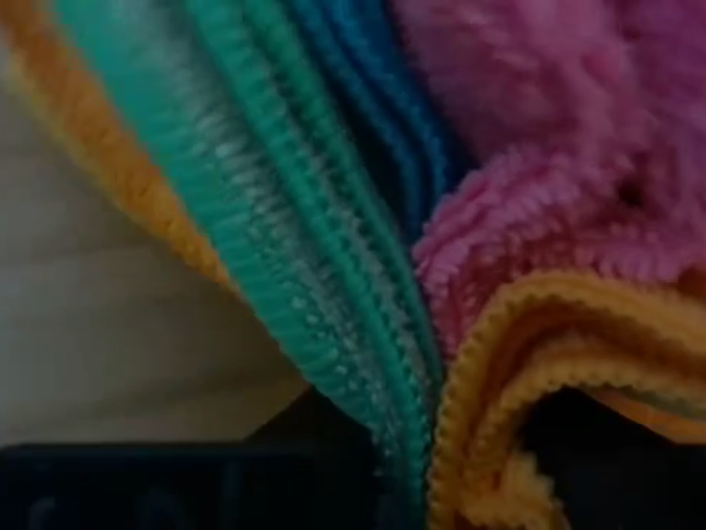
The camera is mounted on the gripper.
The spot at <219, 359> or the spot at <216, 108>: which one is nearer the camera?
The spot at <216, 108> sits closer.
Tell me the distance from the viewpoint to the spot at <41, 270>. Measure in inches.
It's roughly 3.5 in from the lens.
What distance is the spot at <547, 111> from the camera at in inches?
Depth: 3.0 in.
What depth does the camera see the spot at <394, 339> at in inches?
2.9 in from the camera.
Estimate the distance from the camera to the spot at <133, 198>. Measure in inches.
That's 3.5 in.
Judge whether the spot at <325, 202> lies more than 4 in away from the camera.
no
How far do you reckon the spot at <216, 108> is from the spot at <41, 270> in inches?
Around 1.8 in, point to point.
